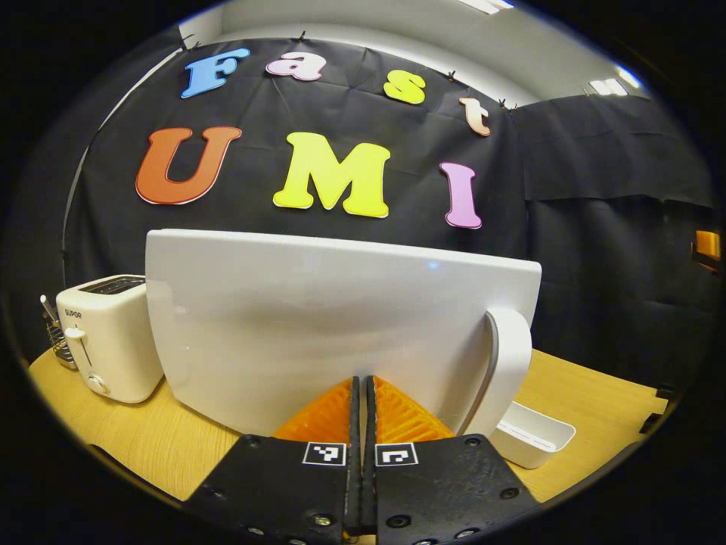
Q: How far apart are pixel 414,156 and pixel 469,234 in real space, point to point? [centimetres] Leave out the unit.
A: 36
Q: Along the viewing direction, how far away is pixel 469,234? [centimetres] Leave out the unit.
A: 77
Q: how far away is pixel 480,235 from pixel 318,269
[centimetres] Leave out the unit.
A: 82
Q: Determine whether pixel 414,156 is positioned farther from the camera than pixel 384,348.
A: yes
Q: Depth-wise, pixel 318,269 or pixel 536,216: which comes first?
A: pixel 318,269
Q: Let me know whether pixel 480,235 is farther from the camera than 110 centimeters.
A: no
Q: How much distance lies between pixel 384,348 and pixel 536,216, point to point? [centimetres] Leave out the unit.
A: 106
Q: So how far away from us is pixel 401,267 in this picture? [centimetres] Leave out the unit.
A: 13
